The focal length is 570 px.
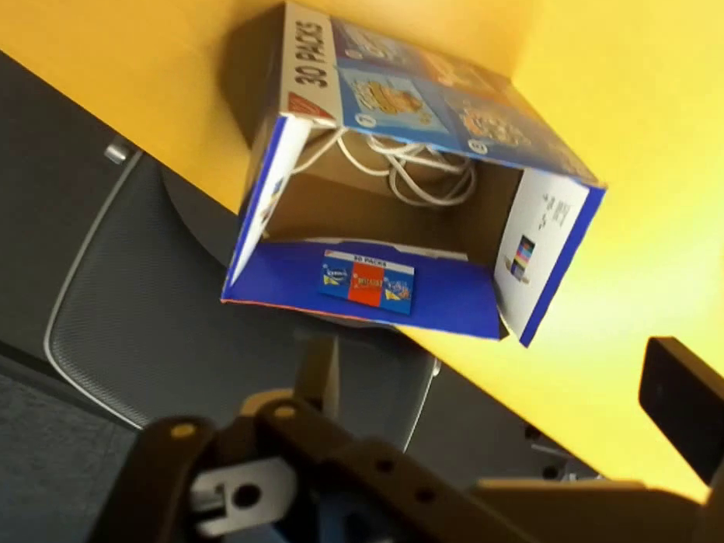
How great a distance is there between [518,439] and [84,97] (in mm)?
2663

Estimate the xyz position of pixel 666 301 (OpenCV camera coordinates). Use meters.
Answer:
(0.441, 0.044, 0.806)

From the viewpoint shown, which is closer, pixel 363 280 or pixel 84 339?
pixel 363 280

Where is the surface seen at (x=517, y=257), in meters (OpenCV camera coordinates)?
(0.136, -0.012, 0.491)

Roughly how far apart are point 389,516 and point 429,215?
0.577m

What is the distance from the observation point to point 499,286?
0.526 meters

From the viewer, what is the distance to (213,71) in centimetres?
57.1

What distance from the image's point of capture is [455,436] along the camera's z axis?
108.91 inches

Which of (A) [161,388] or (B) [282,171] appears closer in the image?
(B) [282,171]

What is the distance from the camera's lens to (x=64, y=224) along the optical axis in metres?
1.836

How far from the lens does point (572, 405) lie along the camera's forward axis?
3.107 ft

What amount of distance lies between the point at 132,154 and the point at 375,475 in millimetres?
618

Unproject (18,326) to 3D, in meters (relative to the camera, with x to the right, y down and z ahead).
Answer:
(-1.234, 0.199, 2.099)

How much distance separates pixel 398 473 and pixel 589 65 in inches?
23.55

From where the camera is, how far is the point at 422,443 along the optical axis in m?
2.790

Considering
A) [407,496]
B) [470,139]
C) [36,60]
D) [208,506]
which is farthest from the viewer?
[36,60]

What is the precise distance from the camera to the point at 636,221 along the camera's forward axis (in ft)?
2.339

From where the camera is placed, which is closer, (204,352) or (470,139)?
(470,139)

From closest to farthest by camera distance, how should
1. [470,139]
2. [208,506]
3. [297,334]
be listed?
[208,506] → [470,139] → [297,334]

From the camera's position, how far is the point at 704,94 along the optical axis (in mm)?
609

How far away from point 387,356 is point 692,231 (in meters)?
0.451

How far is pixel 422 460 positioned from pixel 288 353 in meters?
2.293

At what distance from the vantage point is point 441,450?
2834mm
